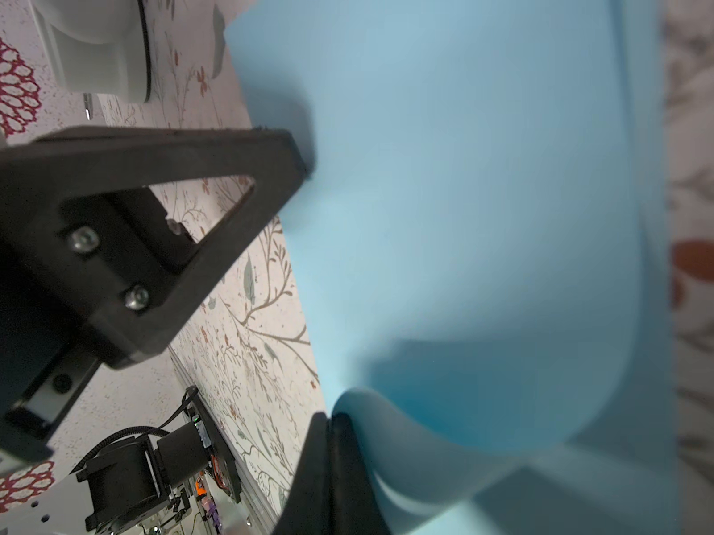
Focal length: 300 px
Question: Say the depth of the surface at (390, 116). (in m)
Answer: It's about 0.065 m away.

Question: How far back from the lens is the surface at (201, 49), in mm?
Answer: I'd estimate 132 mm.

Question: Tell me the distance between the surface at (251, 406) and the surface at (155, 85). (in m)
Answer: Just about 0.234 m.

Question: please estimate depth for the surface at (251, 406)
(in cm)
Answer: I'd estimate 22.8 cm.

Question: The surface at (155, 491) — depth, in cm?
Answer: It's roughly 33.6 cm from the lens.

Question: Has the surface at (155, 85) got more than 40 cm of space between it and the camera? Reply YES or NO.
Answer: NO.

